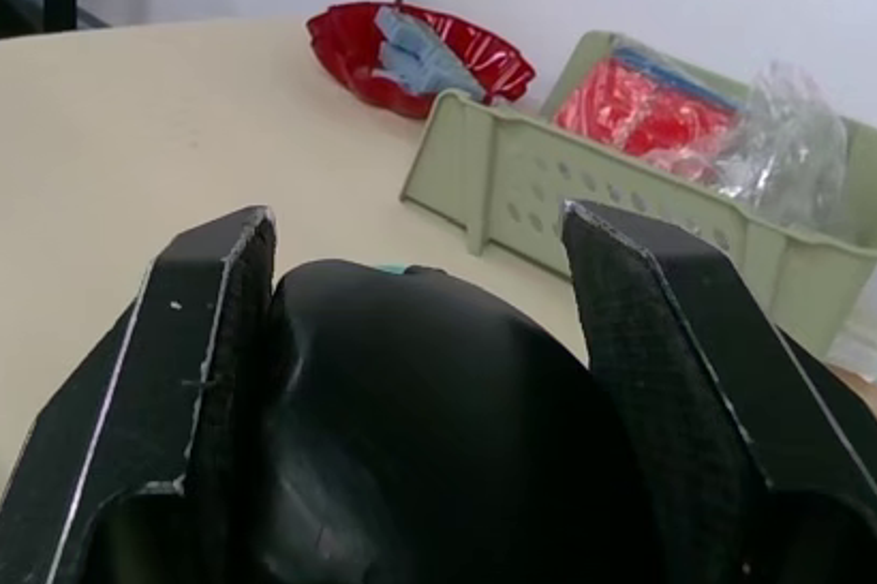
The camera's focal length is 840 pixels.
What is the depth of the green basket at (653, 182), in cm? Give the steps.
Real size: about 28.8 cm
Endpoints: (438, 104), (876, 263)
Apparent size = sqrt((876 - 438)^2 + (263 - 104)^2) = 466 px
Depth = focal length * real size / apparent size = 840 * 28.8 / 466 = 51.9 cm
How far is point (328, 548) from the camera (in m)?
0.06
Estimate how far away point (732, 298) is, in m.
0.07
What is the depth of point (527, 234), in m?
0.58
